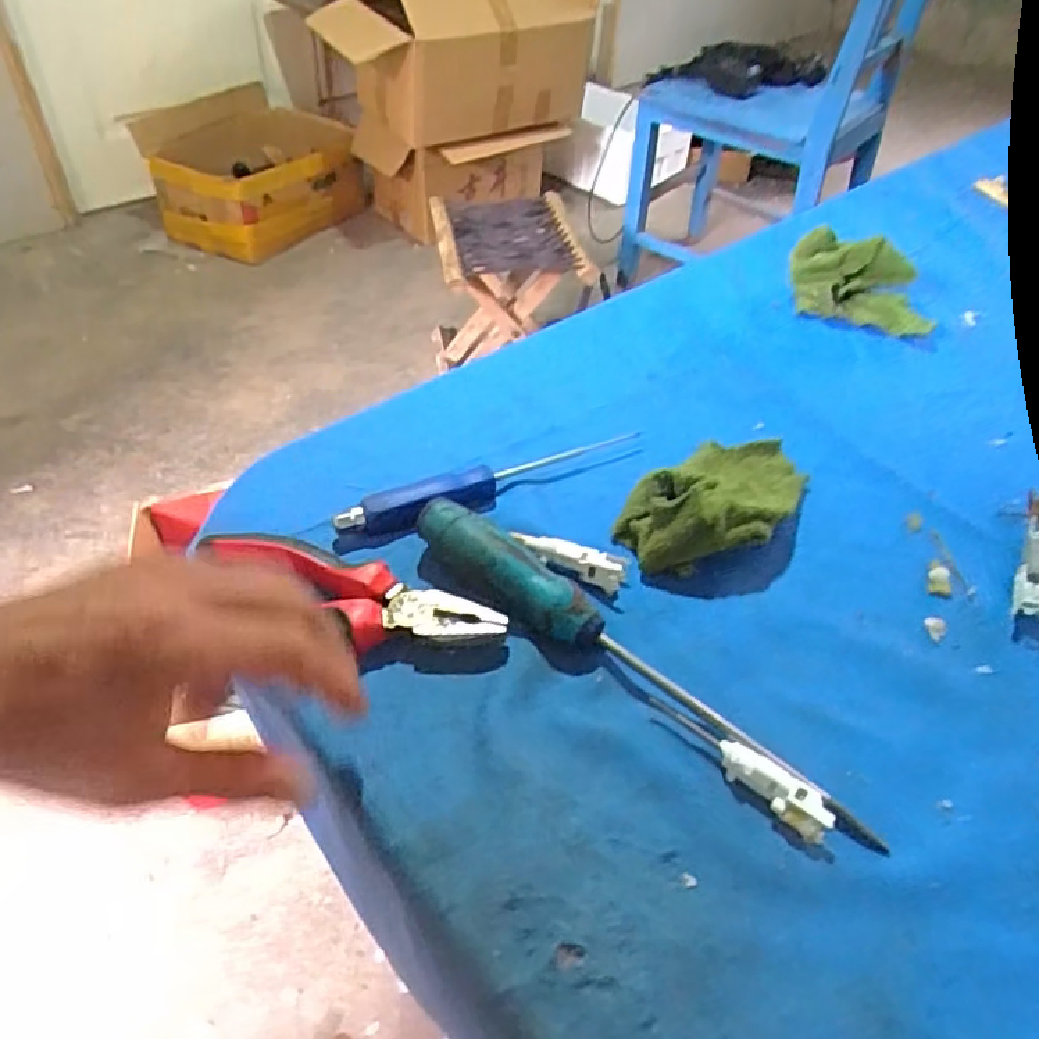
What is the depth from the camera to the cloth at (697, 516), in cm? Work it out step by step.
Edge pixels: (611, 537), (799, 470)
Real span parallel to the image plane ≈ 11.2 cm
Apparent span = √((799 − 611)² + (537 − 470)²) = 200 px
Focal length ≈ 800 px
Depth = focal length × real span / apparent span = 800 × 11.2 / 200 = 44.8 cm
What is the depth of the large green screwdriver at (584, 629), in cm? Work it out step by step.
Edge pixels: (422, 512), (889, 850)
Real span parallel to the image plane ≈ 26.3 cm
Apparent span = √((889 − 422)² + (850 − 512)²) = 576 px
Depth = focal length × real span / apparent span = 800 × 26.3 / 576 = 36.5 cm
